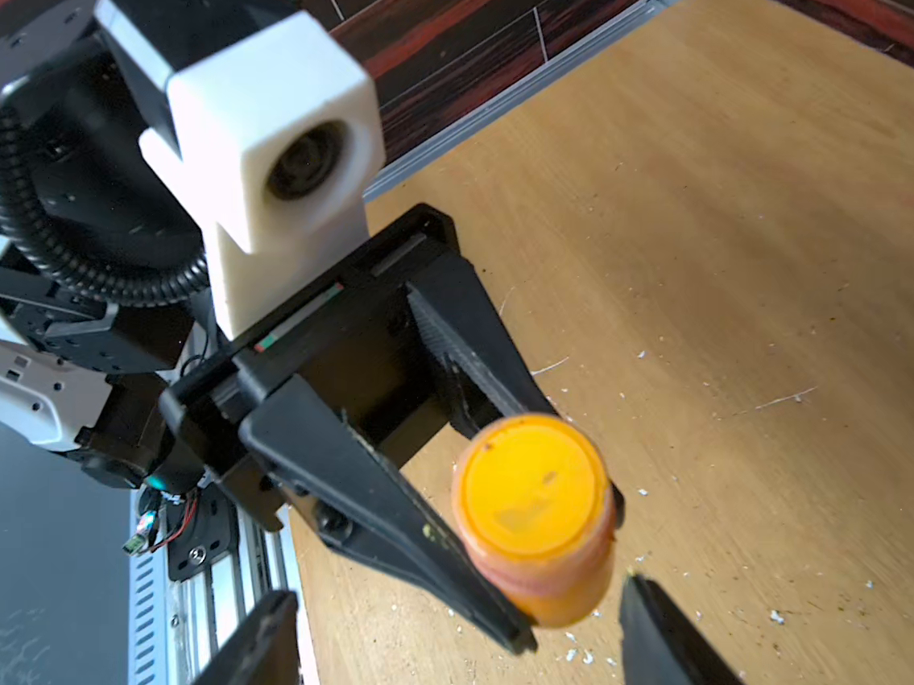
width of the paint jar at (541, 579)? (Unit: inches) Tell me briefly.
The real width of the paint jar at (541, 579) is roughly 1.3 in.

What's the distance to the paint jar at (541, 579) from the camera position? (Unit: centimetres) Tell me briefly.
The paint jar at (541, 579) lies at roughly 11.0 cm from the camera.

